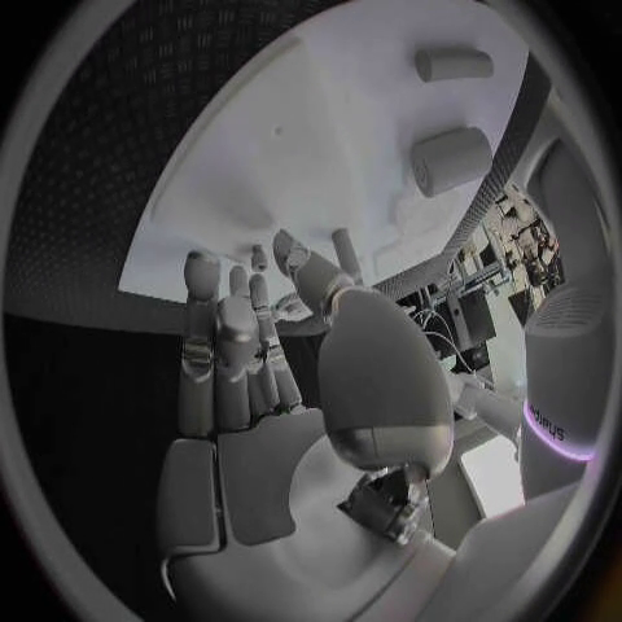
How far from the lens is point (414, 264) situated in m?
0.332

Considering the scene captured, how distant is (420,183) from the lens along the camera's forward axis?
9.9 cm

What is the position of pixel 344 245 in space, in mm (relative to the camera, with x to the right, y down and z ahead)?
(30, -42, 136)

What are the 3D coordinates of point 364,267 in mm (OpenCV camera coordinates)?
(90, -53, 258)

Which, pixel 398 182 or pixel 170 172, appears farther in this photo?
pixel 398 182

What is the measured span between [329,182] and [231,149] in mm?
61

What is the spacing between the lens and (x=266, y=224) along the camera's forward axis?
4.42 inches

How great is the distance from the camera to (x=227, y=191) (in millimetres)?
80

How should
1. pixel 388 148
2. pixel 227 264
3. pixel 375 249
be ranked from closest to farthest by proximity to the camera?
pixel 388 148
pixel 227 264
pixel 375 249

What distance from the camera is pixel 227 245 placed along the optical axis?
0.117 metres

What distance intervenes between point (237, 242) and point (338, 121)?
0.092 meters

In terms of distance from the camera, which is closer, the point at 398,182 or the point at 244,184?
the point at 244,184

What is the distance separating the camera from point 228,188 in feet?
0.260

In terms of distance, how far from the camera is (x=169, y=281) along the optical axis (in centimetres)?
14.4

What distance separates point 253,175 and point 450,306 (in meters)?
1.306

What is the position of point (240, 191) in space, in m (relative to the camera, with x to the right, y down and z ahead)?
(-0.036, -0.052, 0.083)

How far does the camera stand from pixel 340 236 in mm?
138

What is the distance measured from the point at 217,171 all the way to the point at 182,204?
26 mm

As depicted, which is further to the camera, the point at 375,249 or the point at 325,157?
the point at 375,249

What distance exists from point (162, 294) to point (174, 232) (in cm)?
10.5

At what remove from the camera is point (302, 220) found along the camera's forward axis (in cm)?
12.0

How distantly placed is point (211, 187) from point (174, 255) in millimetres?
75

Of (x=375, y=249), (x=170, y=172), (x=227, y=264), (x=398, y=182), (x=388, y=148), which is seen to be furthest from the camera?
(x=375, y=249)
